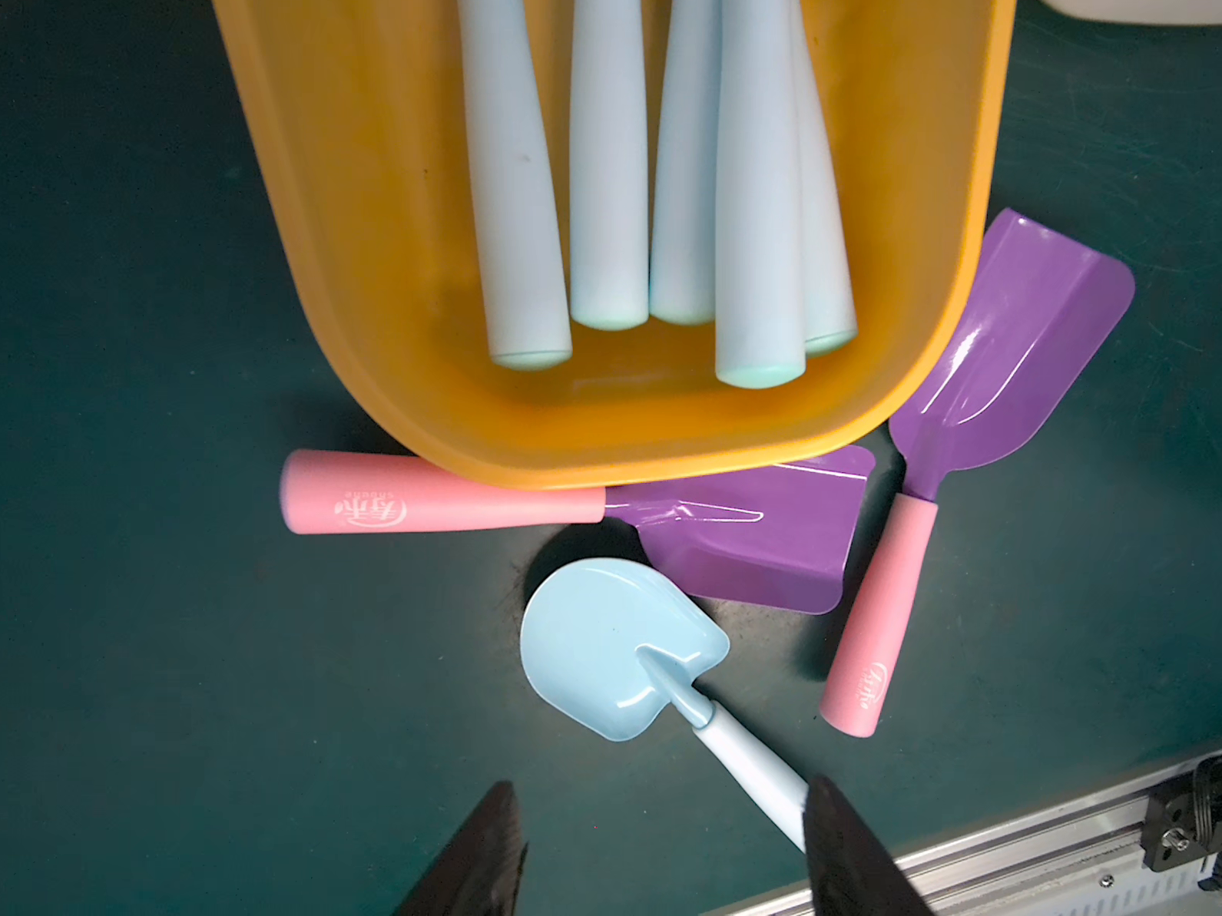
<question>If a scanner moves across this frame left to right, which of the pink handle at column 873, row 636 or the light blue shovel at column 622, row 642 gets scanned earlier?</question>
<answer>The light blue shovel.</answer>
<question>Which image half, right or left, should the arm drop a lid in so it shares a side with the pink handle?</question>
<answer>Right.</answer>
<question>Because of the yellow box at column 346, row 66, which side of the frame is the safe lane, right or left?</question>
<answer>Right.</answer>
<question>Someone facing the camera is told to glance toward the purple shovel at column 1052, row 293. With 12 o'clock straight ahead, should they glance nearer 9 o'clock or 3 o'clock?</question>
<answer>9 o'clock.</answer>
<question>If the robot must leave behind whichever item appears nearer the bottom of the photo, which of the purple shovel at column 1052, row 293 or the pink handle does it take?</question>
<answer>The purple shovel.</answer>
